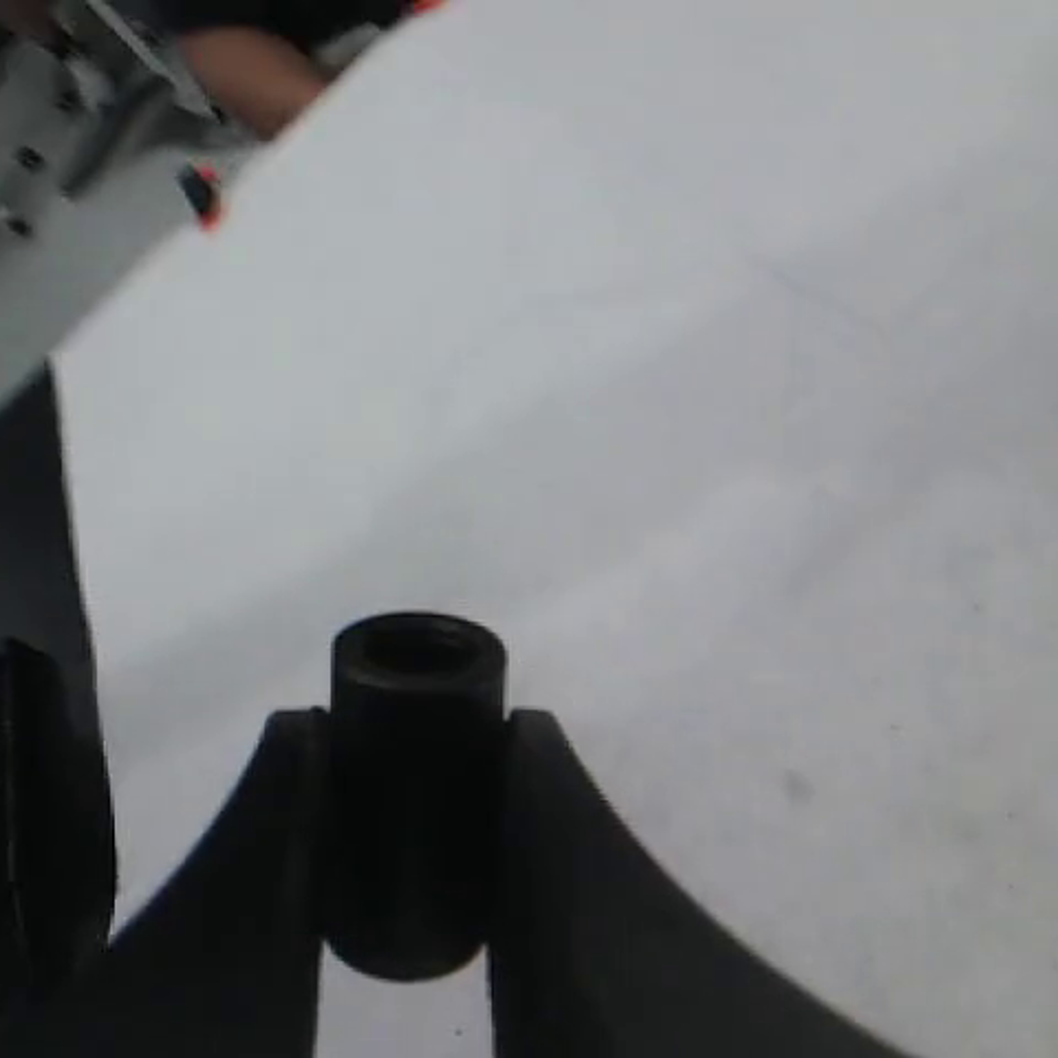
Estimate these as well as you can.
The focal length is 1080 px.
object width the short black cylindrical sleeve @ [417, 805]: 1.7 cm
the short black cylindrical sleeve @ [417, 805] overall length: 3.7 cm
